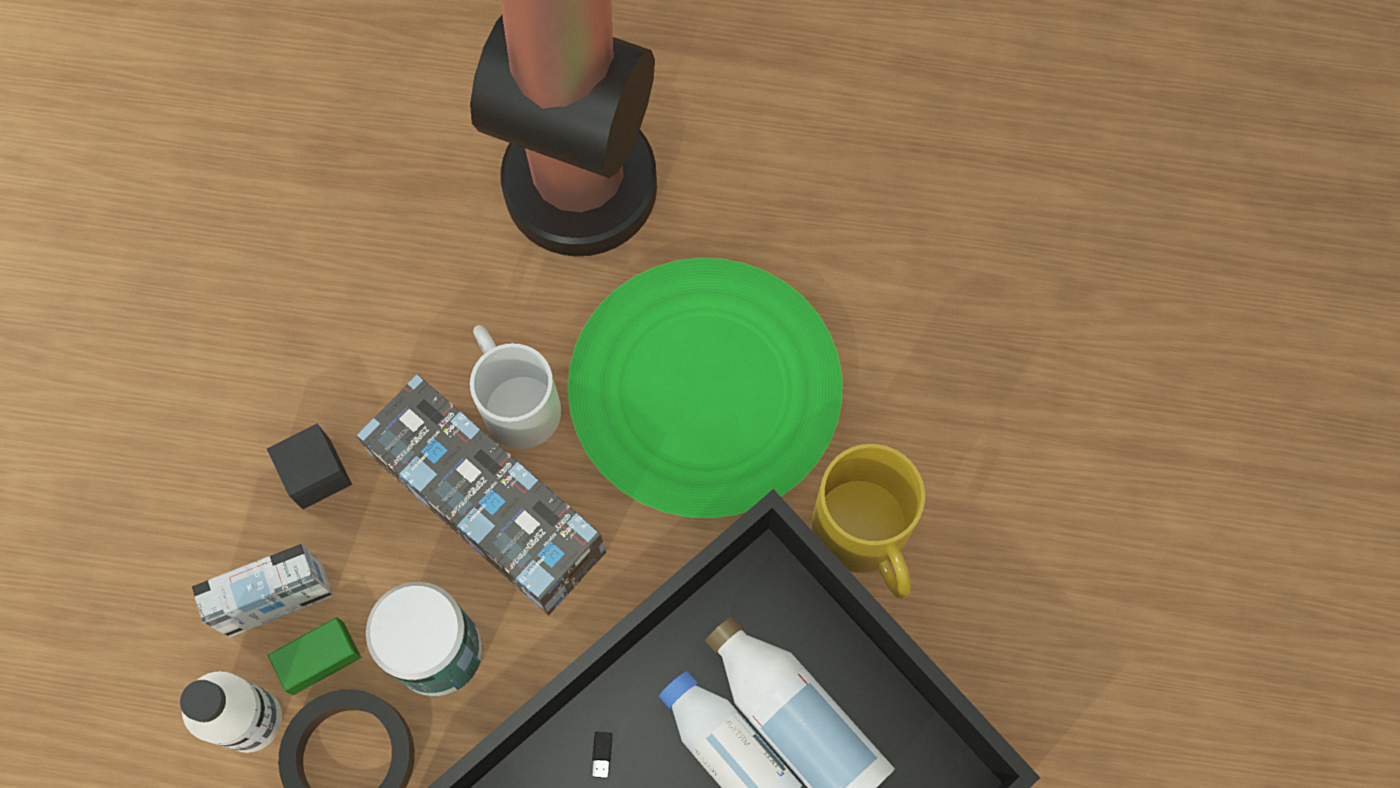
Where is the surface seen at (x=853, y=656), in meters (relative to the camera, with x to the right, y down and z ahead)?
(0.126, 0.215, 1.243)

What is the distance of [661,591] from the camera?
1.188m

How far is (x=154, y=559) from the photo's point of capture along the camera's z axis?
1.274 metres

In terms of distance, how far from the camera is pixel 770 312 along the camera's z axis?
52.39 inches

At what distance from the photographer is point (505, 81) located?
117.0 centimetres

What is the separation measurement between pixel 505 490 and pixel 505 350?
11.9 cm

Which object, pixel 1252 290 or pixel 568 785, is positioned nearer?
pixel 568 785

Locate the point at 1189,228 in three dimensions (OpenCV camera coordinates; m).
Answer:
(0.441, -0.149, 1.366)

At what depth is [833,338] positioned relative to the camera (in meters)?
1.334

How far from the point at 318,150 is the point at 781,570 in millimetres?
575

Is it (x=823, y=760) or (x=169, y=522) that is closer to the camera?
(x=823, y=760)

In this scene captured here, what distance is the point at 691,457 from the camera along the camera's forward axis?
1.296 m

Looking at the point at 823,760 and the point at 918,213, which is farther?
the point at 918,213

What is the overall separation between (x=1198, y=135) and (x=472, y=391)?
27.76 inches

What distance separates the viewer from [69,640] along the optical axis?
1.253 metres

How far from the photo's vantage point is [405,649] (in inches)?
44.86

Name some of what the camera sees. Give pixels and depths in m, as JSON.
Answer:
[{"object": "bottle", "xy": [796, 713], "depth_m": 1.170}, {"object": "mug", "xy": [870, 511], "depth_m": 1.281}]

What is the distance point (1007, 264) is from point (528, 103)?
46.0cm
